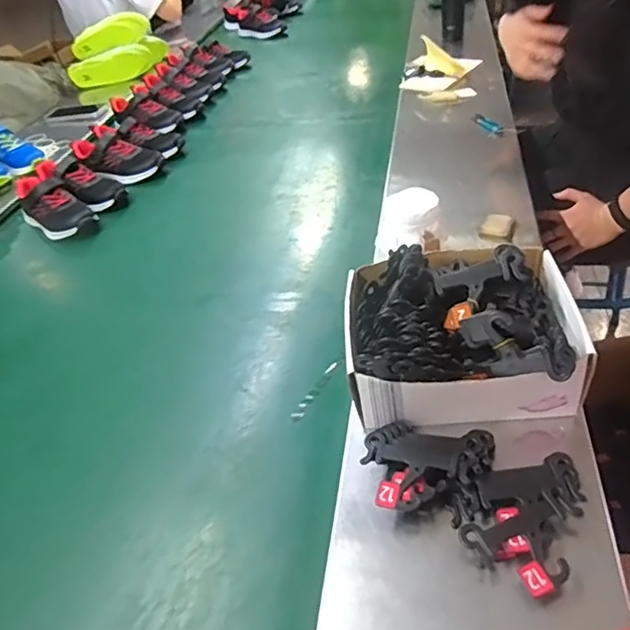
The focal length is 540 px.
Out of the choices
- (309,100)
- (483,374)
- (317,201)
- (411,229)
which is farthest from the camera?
(309,100)

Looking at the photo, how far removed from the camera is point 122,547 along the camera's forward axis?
592 millimetres

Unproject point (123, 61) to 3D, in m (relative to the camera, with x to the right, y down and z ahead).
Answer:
(-0.590, -0.780, 1.680)

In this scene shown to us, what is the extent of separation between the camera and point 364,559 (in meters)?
0.475

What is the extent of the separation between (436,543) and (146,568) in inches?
12.09

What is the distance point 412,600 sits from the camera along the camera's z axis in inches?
17.44

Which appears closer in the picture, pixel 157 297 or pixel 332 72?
pixel 157 297

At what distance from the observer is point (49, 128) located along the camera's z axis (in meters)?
1.475

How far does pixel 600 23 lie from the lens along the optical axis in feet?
2.559

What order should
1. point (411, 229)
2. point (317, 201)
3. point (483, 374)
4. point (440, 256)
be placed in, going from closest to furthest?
point (483, 374), point (440, 256), point (411, 229), point (317, 201)

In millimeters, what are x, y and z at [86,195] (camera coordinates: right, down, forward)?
(-443, -232, 1062)

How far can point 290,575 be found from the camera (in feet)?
1.648

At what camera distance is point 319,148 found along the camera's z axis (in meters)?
1.197

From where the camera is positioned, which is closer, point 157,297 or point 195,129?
point 157,297

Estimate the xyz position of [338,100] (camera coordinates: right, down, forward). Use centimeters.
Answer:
(6.4, -58.7, 147.5)

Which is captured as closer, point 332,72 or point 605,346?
point 605,346

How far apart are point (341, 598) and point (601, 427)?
0.800m

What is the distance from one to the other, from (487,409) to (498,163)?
65.2 cm

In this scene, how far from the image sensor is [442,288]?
561 mm

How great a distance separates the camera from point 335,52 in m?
1.767

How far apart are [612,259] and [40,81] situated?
8.074ft

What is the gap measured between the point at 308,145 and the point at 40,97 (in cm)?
179.4

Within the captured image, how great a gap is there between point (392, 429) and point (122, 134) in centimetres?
98.3
